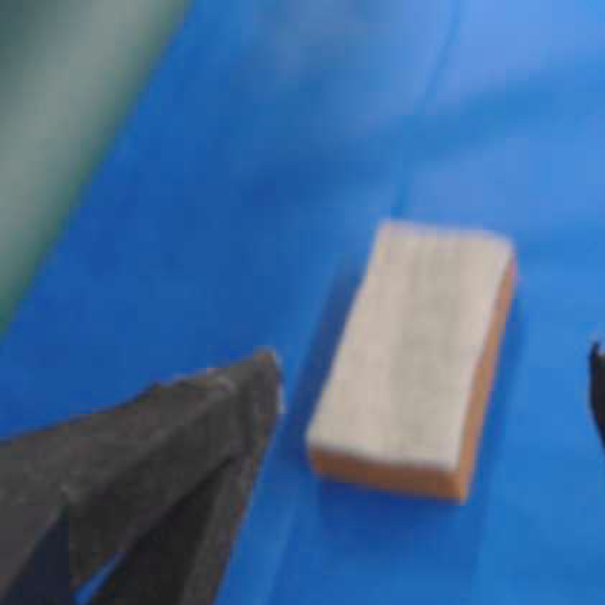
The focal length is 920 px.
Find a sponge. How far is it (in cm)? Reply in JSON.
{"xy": [416, 359], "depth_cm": 33.4}
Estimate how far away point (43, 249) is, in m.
0.435
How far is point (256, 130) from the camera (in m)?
0.461
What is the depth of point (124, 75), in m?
0.486
